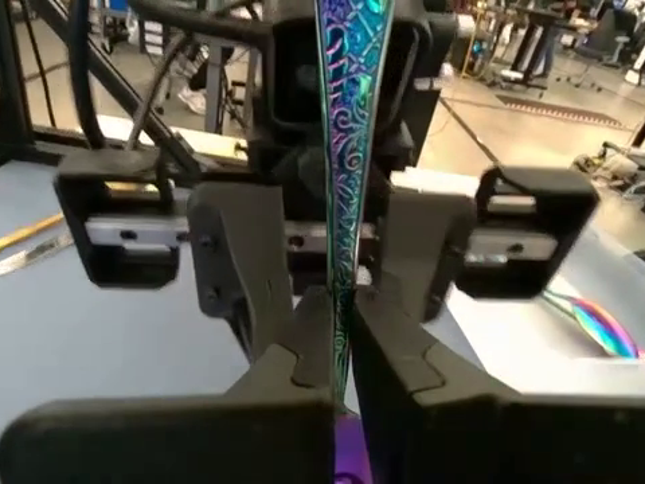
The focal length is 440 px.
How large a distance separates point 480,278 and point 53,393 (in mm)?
265

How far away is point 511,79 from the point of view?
4.646 m

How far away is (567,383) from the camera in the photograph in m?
0.313

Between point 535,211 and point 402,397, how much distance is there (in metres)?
0.123

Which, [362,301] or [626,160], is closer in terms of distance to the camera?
[362,301]

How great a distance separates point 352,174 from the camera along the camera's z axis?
8.9cm

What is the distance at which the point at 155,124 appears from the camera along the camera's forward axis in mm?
479

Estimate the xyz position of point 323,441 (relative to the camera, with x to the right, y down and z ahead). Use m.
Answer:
(0.000, 0.016, 0.035)

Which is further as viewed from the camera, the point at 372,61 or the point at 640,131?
the point at 640,131

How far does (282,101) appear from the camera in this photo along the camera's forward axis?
0.514ft

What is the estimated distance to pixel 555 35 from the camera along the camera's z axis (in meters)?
4.385

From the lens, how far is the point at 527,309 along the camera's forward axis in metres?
0.444

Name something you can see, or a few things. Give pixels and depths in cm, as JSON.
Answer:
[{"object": "iridescent purple-teal utensil", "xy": [344, 81], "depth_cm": 8.0}]

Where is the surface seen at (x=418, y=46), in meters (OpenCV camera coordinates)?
(0.029, -0.060, 0.135)

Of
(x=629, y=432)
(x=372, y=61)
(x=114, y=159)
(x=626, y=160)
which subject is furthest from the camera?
(x=626, y=160)

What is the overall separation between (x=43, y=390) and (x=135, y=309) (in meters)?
0.089

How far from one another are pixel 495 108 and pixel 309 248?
4.586 metres

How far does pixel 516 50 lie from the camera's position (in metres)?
4.559
